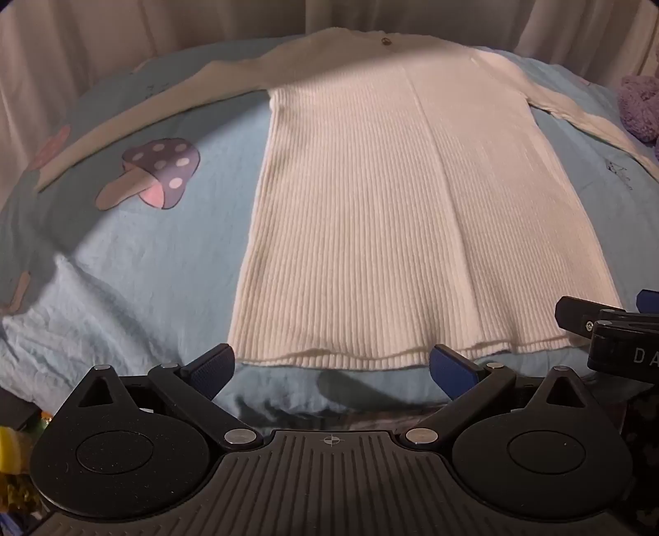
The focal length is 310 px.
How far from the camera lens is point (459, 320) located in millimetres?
195

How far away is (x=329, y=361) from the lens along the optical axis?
18.7cm

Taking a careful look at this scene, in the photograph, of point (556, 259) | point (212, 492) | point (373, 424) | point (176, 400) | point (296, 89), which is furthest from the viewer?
point (296, 89)

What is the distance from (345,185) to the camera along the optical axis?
0.843ft

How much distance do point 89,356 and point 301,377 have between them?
0.178m

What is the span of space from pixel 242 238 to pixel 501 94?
402 millimetres

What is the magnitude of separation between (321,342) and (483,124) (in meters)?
0.308

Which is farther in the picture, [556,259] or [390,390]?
[556,259]

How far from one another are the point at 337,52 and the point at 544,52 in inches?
21.91

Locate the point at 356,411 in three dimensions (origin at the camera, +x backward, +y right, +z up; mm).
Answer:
(-176, 16, -85)

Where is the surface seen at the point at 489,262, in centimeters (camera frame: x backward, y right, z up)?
(-21.7, 12.2, 0.9)

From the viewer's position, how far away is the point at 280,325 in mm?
200

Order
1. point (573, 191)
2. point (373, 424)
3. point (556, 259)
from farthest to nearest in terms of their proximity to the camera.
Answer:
point (573, 191) → point (556, 259) → point (373, 424)

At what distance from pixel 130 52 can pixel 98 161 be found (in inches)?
16.34

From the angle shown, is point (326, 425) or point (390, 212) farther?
point (390, 212)

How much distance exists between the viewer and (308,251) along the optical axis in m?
0.227

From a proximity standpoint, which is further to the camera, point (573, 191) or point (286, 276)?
point (573, 191)

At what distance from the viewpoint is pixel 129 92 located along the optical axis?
1.346 feet

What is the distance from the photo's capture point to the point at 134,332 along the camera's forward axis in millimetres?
199

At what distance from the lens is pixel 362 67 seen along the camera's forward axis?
0.367 metres

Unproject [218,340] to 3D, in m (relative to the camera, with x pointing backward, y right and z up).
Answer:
(-0.203, -0.079, -0.047)

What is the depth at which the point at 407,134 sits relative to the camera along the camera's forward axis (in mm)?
289

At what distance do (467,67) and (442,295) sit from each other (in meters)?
0.412
